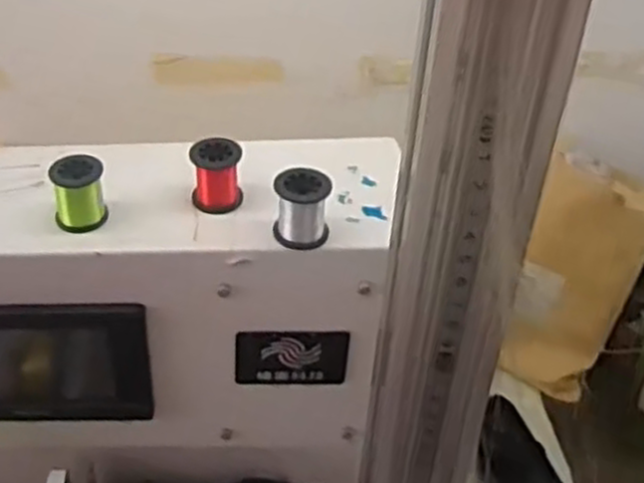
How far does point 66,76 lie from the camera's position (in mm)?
641

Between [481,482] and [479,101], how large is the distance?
51.9 centimetres

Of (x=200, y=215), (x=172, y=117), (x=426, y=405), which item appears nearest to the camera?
(x=426, y=405)

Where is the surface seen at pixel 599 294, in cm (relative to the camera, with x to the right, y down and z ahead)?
(23.3, 3.9, 73.2)

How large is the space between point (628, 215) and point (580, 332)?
0.383 ft

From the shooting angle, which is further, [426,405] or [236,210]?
[236,210]

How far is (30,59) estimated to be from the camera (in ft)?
2.066

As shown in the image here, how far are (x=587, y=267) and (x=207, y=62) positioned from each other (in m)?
0.375

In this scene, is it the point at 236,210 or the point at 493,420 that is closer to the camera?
the point at 236,210

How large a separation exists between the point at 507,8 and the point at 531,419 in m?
0.587

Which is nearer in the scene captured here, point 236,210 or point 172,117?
point 236,210

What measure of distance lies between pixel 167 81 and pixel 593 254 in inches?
15.62

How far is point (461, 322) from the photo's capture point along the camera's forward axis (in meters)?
0.287

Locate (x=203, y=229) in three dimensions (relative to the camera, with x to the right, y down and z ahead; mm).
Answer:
(-61, -7, 383)

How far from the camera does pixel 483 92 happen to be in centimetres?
22.5

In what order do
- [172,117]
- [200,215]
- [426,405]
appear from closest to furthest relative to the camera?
[426,405] < [200,215] < [172,117]

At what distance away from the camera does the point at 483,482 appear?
68.5 centimetres

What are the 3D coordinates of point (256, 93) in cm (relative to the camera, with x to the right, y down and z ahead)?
(-5.9, -13.1, 65.2)

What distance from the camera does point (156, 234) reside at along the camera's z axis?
378 mm

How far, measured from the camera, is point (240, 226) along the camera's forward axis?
1.268 ft

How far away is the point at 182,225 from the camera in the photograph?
0.385 meters

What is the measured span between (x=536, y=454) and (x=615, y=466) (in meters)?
0.092

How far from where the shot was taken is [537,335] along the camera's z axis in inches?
29.39
